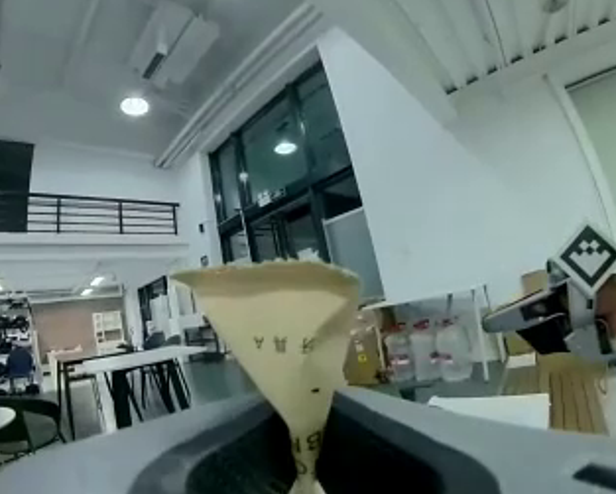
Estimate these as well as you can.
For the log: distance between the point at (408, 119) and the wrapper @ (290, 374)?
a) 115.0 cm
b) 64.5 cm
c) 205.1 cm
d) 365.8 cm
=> d
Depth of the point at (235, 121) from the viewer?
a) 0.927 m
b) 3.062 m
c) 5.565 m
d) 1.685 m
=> c
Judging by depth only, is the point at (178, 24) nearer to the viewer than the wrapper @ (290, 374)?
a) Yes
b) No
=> b
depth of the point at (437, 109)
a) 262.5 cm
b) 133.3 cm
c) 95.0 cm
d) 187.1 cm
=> a
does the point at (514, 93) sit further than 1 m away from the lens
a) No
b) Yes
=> b
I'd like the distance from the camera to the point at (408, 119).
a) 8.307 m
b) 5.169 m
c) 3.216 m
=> c
